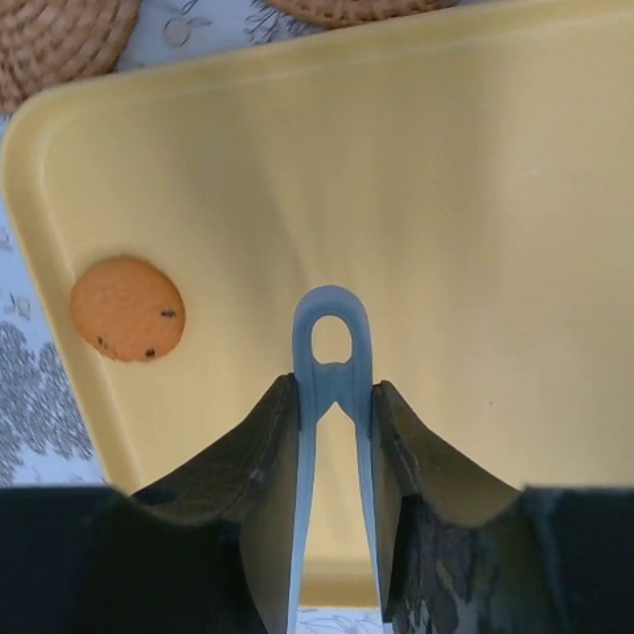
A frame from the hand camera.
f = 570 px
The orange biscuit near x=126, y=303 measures 4.2cm across.
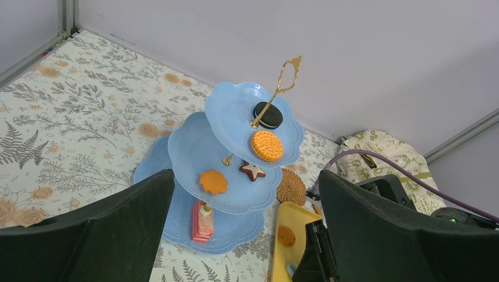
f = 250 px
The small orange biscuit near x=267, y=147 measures 4.6cm across.
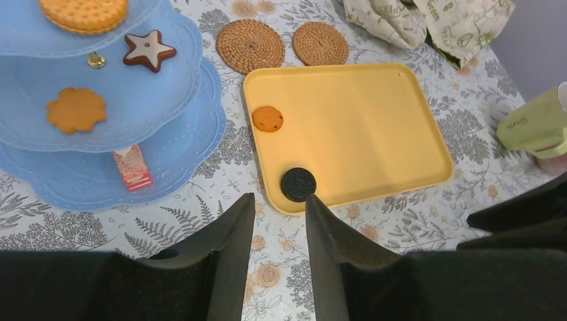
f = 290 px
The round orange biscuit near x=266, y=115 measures 4.4cm across.
